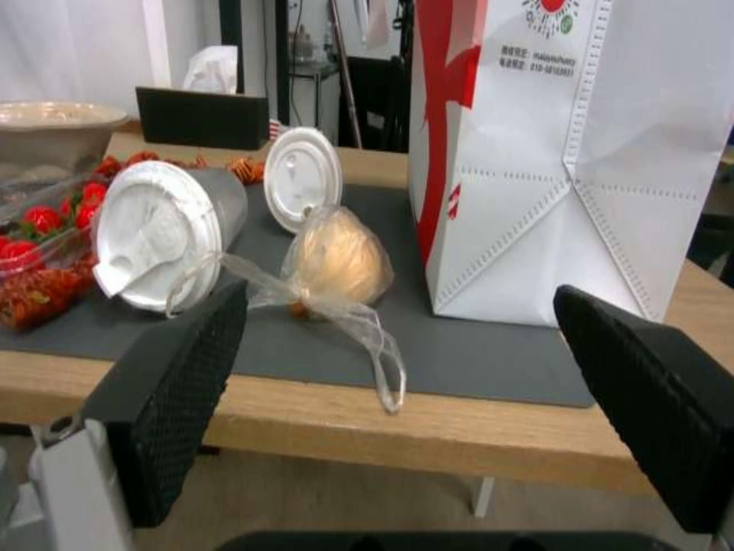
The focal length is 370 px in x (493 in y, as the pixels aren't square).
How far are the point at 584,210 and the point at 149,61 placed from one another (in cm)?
84.3

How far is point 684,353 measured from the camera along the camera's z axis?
8.4 cm

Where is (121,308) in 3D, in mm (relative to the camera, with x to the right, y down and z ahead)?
(-208, 20, 309)

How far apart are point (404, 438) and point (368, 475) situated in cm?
98.3

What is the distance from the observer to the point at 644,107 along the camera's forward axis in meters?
0.263

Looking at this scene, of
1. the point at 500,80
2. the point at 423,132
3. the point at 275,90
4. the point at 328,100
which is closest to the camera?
the point at 500,80

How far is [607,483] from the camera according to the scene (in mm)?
220

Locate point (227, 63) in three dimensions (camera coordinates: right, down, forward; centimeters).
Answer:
(-28.8, -32.6, 75.1)

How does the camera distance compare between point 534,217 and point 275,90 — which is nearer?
point 534,217

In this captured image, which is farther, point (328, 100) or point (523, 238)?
point (328, 100)

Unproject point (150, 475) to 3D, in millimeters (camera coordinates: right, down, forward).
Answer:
(-43, 29, 73)

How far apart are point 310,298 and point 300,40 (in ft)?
6.205

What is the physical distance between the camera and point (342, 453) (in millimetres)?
228

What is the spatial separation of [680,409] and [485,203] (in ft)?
0.730

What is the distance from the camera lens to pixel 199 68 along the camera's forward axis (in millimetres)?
752

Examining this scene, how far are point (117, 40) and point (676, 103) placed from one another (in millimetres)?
924

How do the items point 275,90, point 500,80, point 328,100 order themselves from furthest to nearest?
point 328,100
point 275,90
point 500,80

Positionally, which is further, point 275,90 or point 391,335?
point 275,90

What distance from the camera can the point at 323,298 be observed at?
29.1cm

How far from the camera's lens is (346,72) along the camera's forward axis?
2557 millimetres

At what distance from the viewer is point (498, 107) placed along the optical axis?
0.266 m

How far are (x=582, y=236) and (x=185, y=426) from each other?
0.305 metres

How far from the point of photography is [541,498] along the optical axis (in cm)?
106.6
